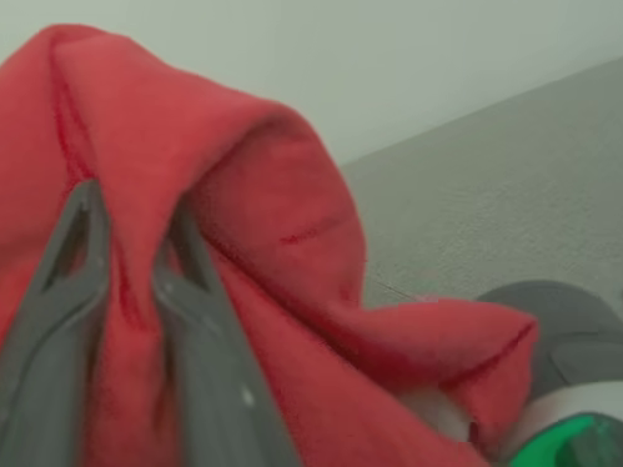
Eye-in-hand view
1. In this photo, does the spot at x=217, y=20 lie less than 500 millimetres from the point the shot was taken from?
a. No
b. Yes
a. No
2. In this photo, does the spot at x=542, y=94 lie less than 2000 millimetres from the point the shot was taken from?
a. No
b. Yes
b. Yes
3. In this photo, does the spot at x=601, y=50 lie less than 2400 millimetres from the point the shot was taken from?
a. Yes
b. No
a. Yes
